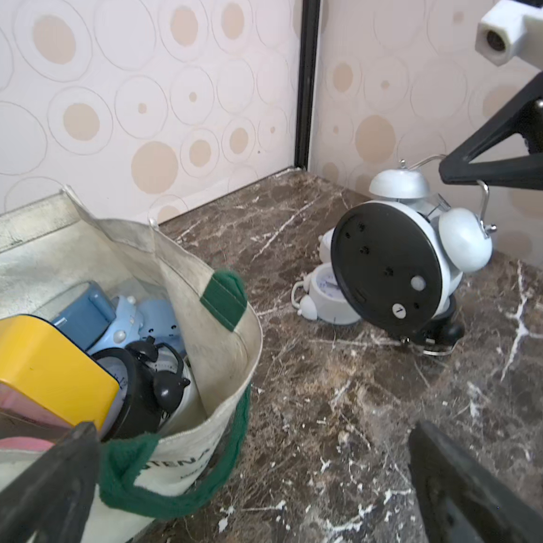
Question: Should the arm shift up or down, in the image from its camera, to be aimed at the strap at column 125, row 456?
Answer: down

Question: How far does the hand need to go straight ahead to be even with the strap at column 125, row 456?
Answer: roughly 0.04 m

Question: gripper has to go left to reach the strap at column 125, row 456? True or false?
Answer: true

